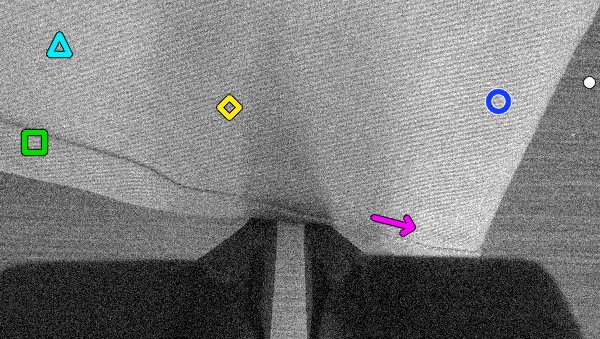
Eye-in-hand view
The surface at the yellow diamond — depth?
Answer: About 11.2 cm
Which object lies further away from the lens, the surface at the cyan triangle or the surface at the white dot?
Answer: The surface at the white dot
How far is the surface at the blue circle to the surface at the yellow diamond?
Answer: About 8.9 cm
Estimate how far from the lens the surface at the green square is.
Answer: About 11.5 cm
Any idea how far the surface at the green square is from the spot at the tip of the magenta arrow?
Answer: About 14.2 cm
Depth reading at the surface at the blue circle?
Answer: About 10.4 cm
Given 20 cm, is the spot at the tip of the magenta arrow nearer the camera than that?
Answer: Yes
